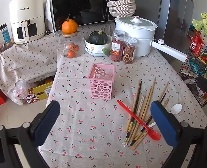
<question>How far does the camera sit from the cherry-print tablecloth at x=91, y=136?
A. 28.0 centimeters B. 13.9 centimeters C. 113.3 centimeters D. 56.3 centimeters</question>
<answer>A. 28.0 centimeters</answer>
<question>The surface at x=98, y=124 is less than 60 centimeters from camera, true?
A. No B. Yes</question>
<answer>B. Yes</answer>
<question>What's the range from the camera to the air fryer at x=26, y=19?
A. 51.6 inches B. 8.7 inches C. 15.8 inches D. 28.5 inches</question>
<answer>C. 15.8 inches</answer>
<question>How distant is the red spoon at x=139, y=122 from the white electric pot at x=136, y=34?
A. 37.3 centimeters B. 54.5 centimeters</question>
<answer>A. 37.3 centimeters</answer>
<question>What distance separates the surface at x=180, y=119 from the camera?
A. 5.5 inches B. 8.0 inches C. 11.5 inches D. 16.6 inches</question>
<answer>C. 11.5 inches</answer>
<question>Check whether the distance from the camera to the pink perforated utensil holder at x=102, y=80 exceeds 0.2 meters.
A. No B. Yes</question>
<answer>B. Yes</answer>
